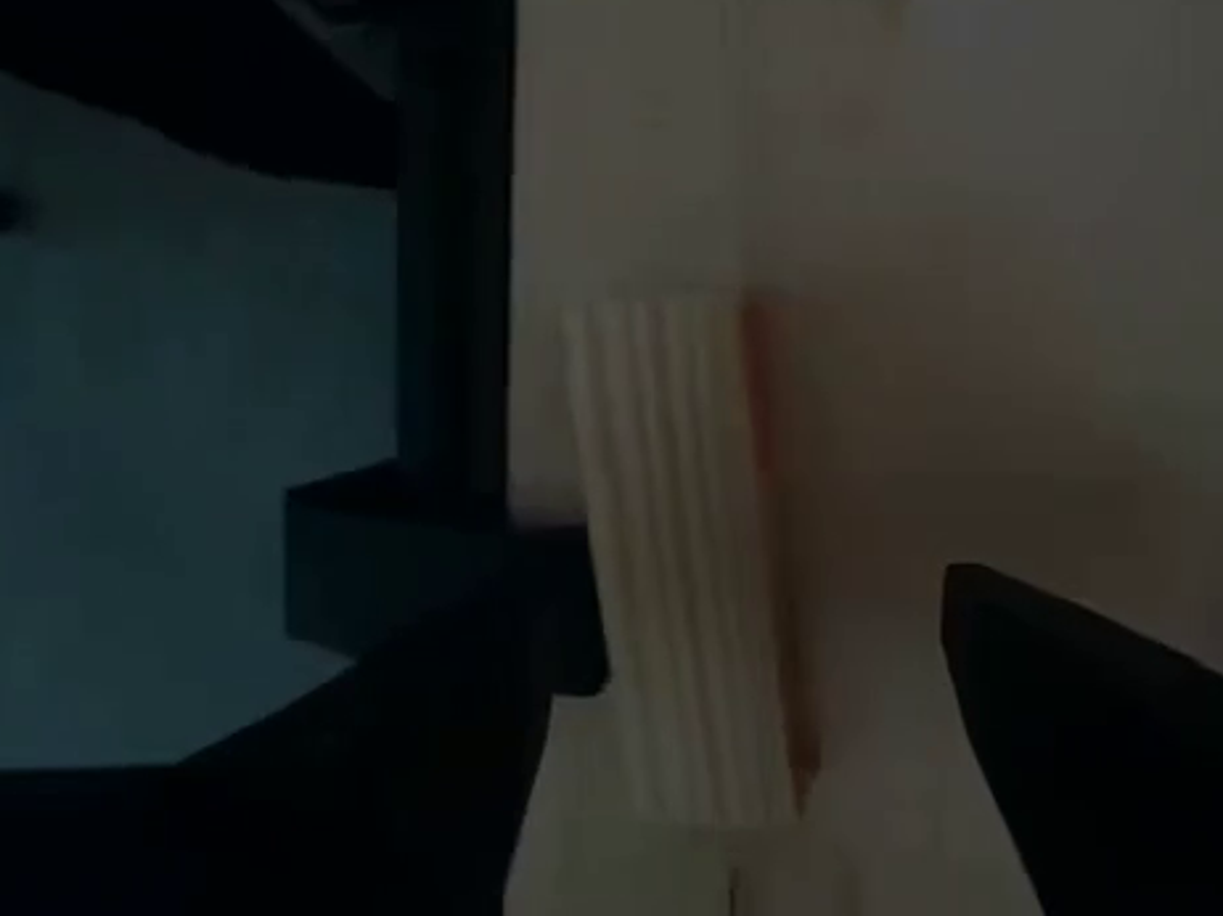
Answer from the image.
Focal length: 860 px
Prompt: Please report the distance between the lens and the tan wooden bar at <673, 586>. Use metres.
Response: It's 0.129 m away.

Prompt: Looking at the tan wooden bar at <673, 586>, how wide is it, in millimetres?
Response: Maybe 28 mm.

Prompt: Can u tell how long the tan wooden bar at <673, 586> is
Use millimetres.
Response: I'd say 81 mm.

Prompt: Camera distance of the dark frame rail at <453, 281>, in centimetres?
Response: Somewhere near 14.2 cm.

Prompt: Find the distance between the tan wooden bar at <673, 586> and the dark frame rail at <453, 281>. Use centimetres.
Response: roughly 6.2 cm

